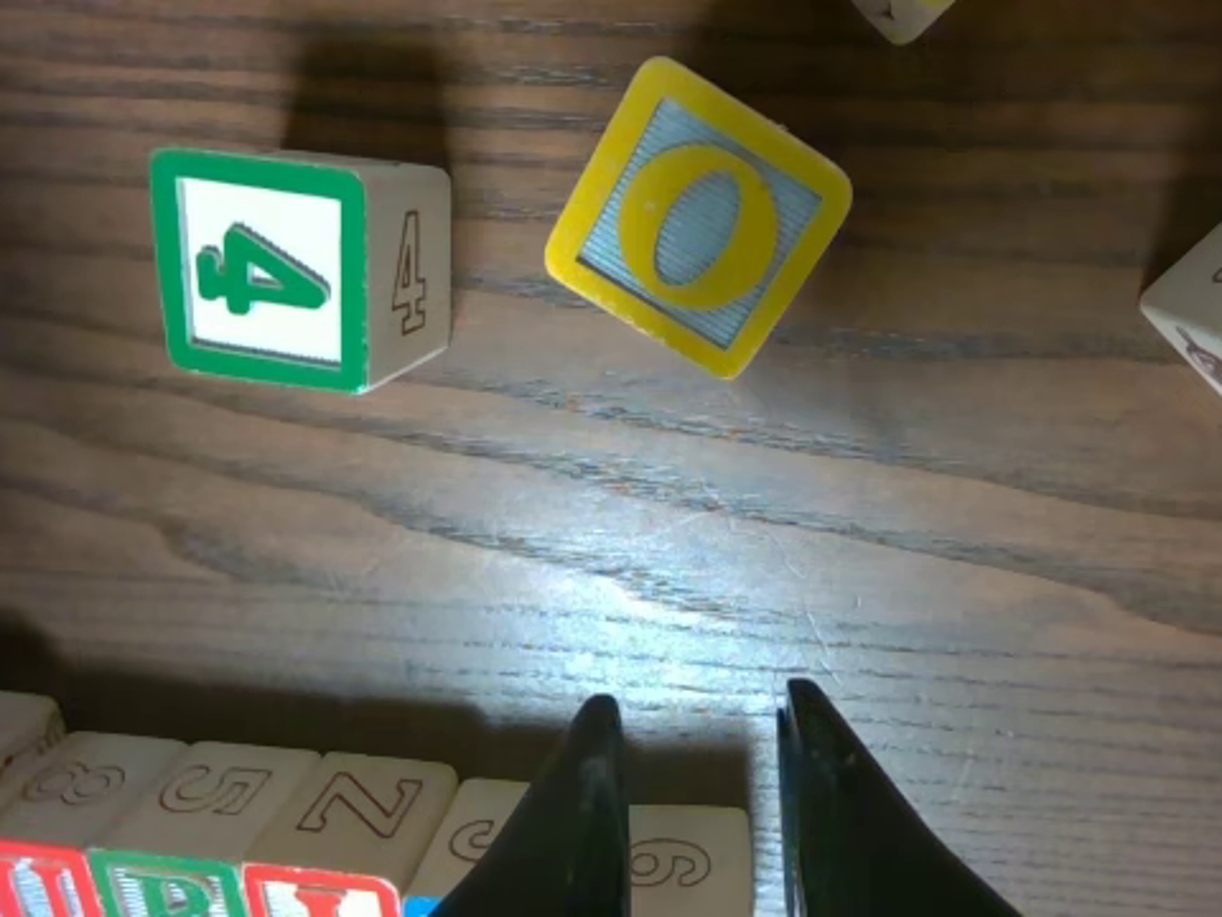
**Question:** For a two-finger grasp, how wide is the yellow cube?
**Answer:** 29 mm, roughly.

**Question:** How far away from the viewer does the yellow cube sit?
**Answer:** About 100 mm.

